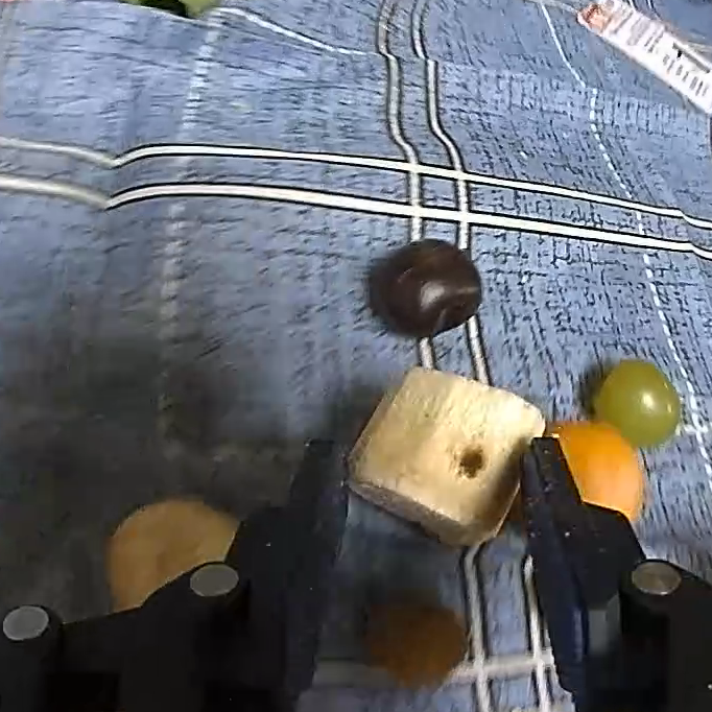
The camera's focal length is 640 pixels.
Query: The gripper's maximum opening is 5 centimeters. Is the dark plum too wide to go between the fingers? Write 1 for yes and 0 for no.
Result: 0
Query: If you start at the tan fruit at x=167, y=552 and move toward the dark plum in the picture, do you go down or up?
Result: Up
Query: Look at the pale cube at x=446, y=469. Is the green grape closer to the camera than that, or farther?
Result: Farther
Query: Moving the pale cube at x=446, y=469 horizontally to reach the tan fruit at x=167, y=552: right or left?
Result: Left
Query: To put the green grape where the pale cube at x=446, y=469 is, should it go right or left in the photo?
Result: Left
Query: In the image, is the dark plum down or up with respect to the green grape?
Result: Up
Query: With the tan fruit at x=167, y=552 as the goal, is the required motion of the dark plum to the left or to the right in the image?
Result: Left
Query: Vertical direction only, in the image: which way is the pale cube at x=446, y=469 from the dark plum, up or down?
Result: Down
